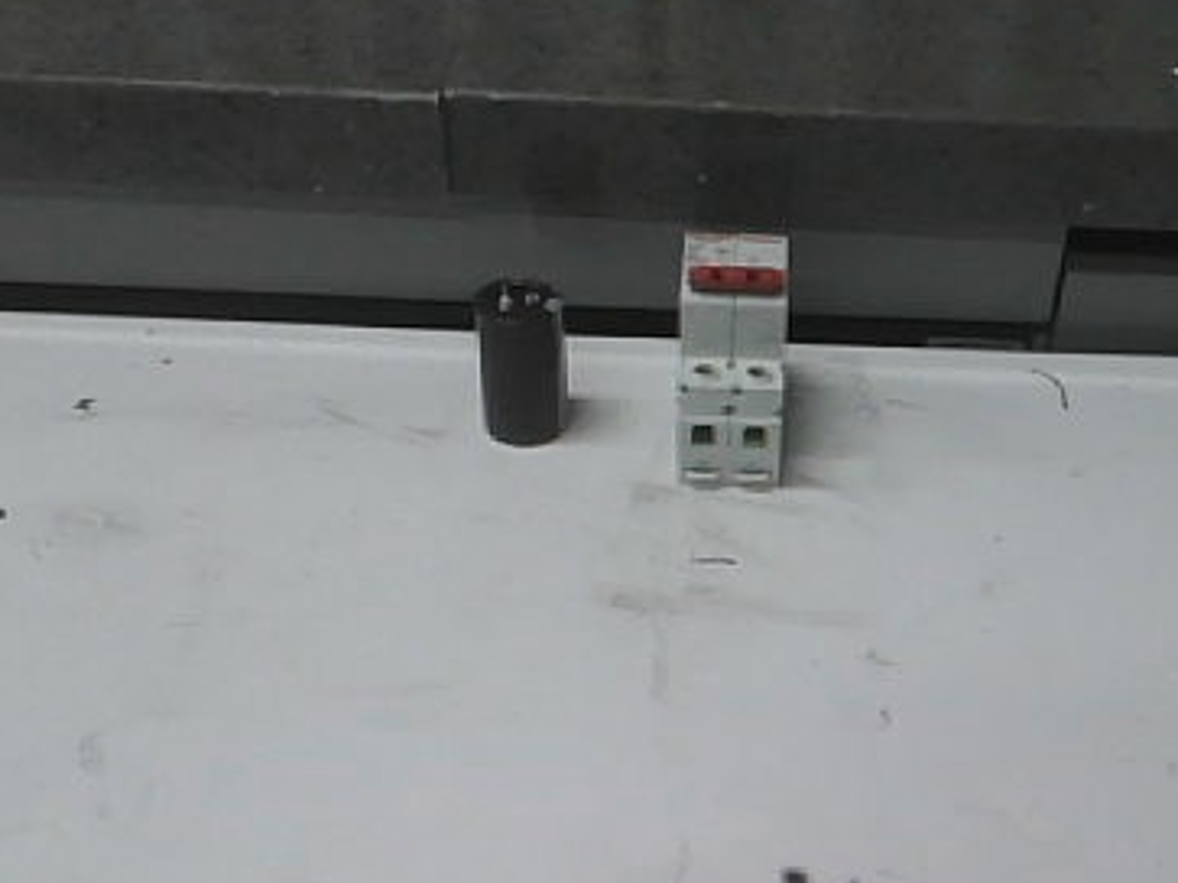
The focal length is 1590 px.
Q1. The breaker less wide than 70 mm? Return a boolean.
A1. true

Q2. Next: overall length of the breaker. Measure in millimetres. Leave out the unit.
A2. 83

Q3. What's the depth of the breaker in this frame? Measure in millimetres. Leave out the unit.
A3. 517

